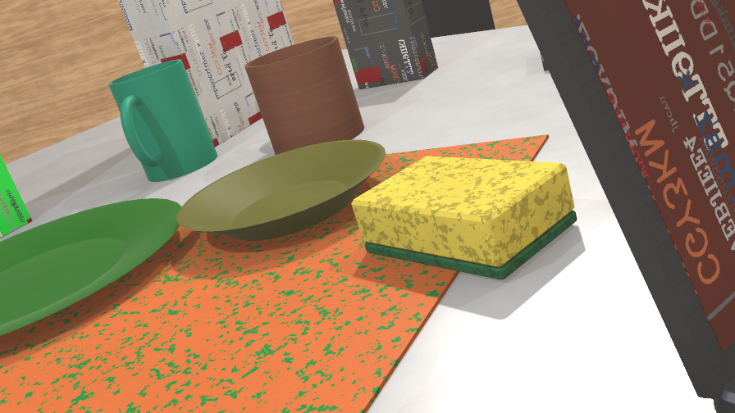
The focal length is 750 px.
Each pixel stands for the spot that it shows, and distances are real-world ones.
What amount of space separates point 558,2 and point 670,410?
134mm

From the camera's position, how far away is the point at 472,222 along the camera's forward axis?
342 millimetres

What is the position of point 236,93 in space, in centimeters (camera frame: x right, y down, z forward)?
(-14.4, -12.5, 82.0)

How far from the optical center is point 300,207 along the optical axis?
0.509m

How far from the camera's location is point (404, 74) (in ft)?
2.662

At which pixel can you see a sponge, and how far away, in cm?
[467,213], 34.5 cm

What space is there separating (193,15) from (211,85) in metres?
0.074

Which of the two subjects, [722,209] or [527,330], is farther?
[527,330]

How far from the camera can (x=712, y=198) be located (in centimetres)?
23.6

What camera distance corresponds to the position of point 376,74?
827mm

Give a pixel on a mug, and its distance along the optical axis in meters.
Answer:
(163, 120), 0.693 meters

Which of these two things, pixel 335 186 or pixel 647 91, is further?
pixel 335 186

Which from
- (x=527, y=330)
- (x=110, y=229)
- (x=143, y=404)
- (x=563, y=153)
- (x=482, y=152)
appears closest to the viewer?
(x=527, y=330)

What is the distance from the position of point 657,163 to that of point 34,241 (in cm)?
51.7

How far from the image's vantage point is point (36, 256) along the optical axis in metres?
0.581

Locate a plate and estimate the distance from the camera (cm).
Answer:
(283, 191), 55.5 cm

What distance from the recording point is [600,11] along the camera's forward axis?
22.3 cm

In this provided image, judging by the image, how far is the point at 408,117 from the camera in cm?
67.3

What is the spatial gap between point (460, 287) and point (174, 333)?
154mm

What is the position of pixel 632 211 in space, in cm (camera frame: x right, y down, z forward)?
(7.8, 0.2, 22.0)
